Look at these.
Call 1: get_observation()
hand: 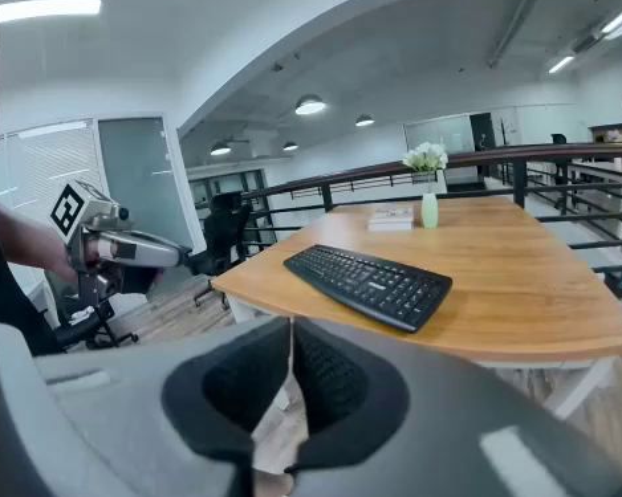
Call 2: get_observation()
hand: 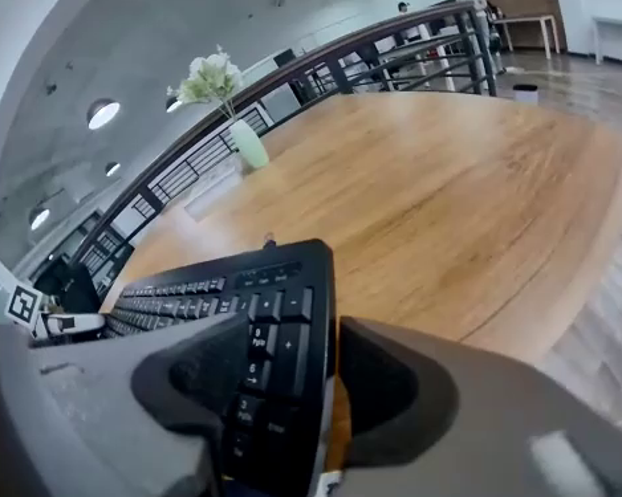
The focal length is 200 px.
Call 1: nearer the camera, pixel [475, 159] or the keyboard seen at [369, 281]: the keyboard seen at [369, 281]
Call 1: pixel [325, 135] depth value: 5.627 meters
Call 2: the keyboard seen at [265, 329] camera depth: 0.104 meters
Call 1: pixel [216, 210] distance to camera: 1.429 meters
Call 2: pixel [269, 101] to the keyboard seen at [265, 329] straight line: 6.809 meters
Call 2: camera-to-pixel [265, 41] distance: 3.640 meters
